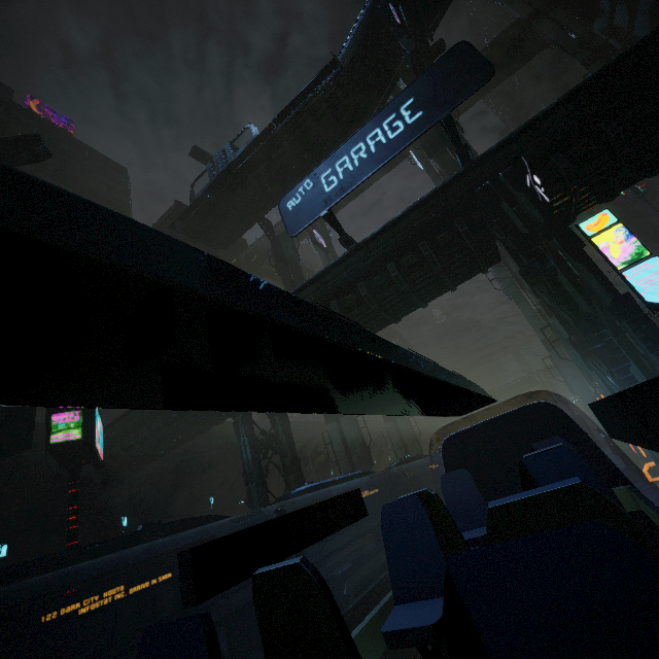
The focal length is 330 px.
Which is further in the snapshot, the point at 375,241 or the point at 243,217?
the point at 243,217

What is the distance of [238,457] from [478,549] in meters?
32.5

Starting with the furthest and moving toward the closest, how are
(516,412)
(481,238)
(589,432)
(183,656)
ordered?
(589,432) > (481,238) > (516,412) > (183,656)

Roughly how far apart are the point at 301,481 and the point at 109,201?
2060 inches

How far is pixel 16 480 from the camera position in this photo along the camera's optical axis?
57.7 feet

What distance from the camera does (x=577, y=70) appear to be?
55.4m

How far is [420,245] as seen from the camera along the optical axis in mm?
11617

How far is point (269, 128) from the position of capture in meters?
25.4

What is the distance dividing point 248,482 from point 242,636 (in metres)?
6.34

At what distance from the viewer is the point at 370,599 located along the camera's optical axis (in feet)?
29.1

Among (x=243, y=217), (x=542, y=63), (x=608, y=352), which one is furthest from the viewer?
(x=542, y=63)

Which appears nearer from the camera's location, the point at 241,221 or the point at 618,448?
the point at 618,448

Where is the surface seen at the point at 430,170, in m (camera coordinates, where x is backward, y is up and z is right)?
(-35.91, 17.34, 11.05)

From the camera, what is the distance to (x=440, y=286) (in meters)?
12.7

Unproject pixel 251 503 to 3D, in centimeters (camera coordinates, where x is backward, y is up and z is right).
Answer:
(-1381, -727, -326)

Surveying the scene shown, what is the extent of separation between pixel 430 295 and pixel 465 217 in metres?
3.13

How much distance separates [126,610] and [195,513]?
6.52m

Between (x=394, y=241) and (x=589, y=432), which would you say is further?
(x=589, y=432)

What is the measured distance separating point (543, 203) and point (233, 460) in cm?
2917

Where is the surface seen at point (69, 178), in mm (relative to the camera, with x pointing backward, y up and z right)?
(-44688, 20458, -35261)

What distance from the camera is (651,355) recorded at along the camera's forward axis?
26.6 feet

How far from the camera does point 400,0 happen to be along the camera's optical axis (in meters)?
20.9

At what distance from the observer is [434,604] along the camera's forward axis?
2314 mm
